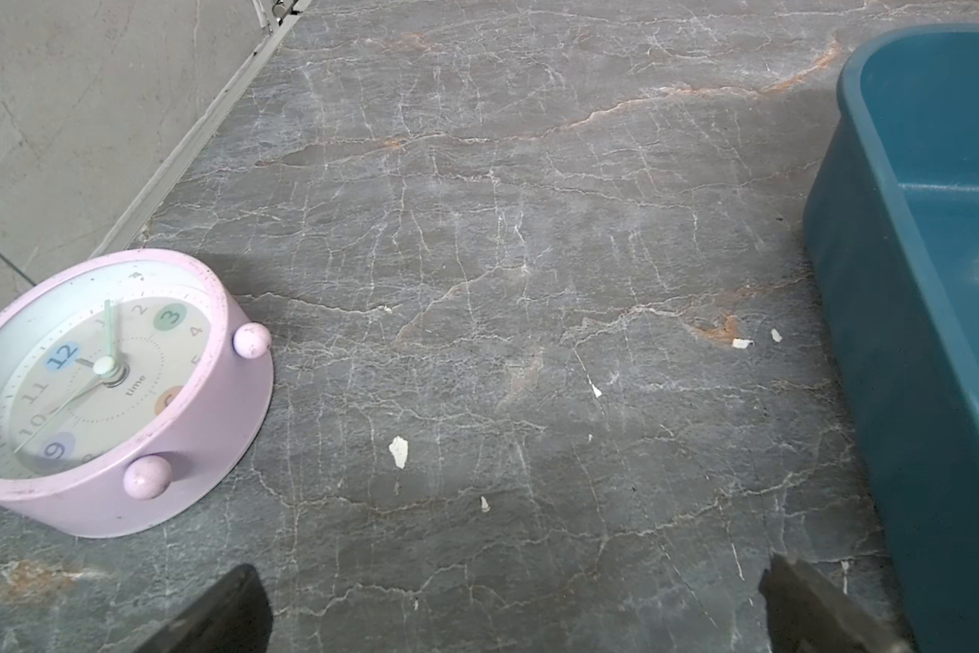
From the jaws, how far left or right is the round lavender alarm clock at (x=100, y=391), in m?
0.134 to the left
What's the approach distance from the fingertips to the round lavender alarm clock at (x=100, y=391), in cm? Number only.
7.3
